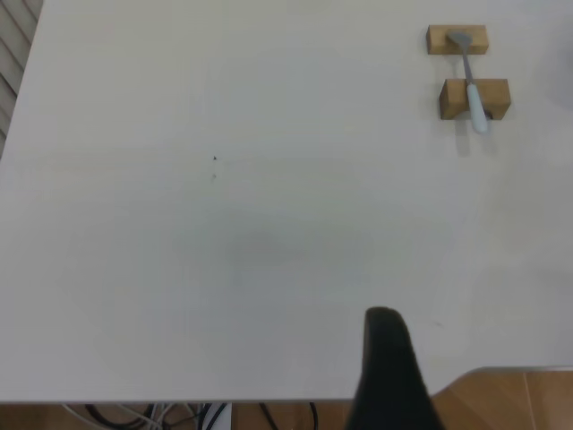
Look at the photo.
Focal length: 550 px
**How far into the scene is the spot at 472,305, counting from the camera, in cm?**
Approximately 48.3 cm.

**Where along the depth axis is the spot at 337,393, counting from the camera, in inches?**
Its depth is about 17.9 in.

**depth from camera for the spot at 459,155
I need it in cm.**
Looks like 54.9 cm.

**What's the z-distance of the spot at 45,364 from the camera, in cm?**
The camera is 47.1 cm from the spot at 45,364.

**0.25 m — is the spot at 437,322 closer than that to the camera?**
no

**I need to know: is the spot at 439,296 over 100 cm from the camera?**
no

